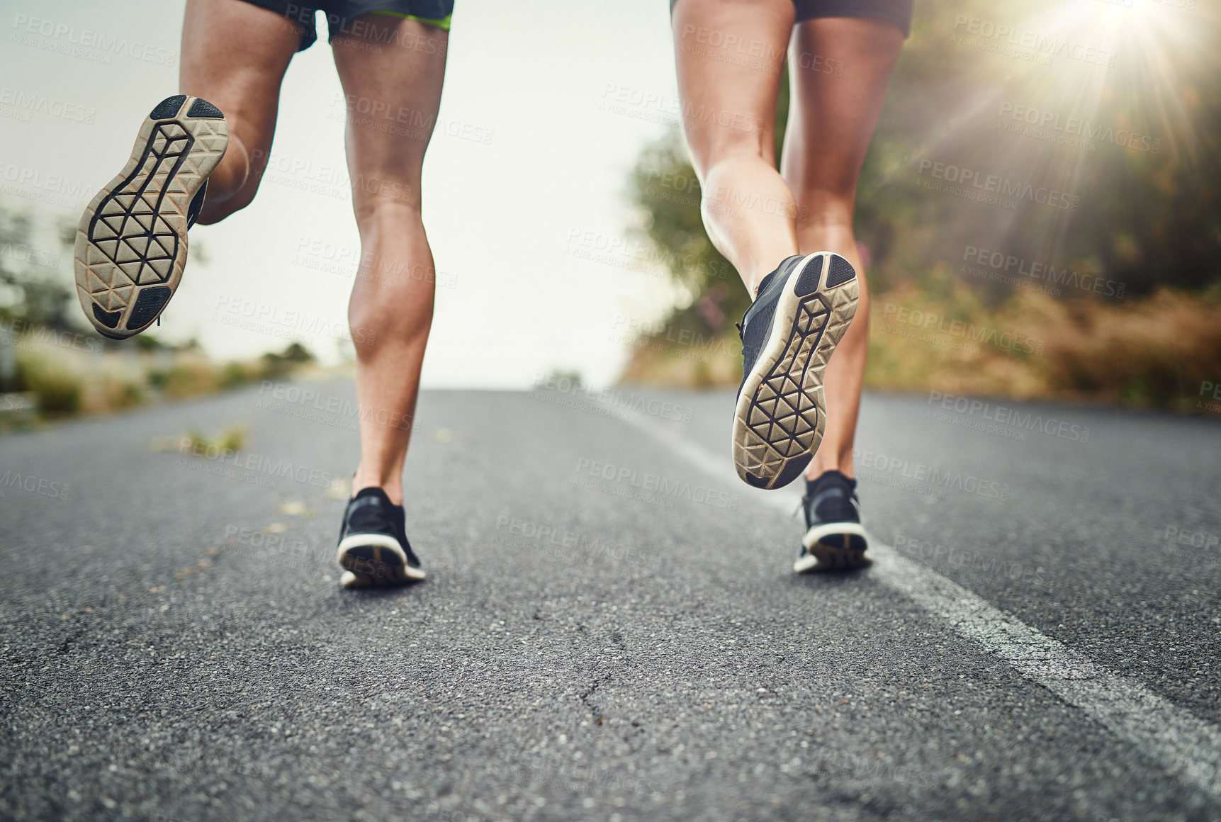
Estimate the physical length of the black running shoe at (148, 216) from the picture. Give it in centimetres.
27.0 cm
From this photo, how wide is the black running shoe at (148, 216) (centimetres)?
10.5 cm
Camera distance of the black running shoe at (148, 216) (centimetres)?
93.7 cm
